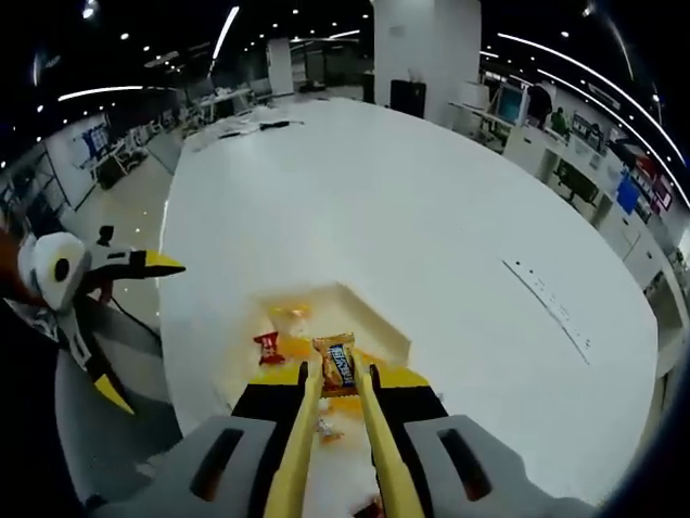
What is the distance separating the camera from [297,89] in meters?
4.60

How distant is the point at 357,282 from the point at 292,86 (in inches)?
241.00

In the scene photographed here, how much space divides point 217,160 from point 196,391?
763 mm

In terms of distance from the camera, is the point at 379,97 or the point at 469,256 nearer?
the point at 469,256

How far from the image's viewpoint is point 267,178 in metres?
0.55

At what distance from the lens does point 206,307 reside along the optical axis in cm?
29.8

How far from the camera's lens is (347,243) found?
15.01 inches

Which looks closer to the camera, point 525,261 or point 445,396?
point 445,396

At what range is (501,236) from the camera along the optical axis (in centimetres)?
39.6

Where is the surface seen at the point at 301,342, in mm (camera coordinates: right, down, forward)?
(-50, 95, 245)

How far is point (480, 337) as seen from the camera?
0.26m

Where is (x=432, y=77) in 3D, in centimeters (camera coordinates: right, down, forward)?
(99.3, -205.1, 184.7)

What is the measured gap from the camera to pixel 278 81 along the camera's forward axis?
4.22 metres

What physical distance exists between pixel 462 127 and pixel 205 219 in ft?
9.48

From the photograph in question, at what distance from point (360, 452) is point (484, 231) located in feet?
1.43

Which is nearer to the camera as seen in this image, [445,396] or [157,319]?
[445,396]

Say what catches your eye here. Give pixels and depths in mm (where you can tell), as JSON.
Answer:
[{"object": "red candy", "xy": [266, 346], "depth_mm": 242}, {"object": "orange wrapped snack bar", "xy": [339, 362], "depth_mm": 122}, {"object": "power strip", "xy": [551, 307]}, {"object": "tray", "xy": [372, 315], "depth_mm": 263}]

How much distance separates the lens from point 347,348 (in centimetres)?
13.5
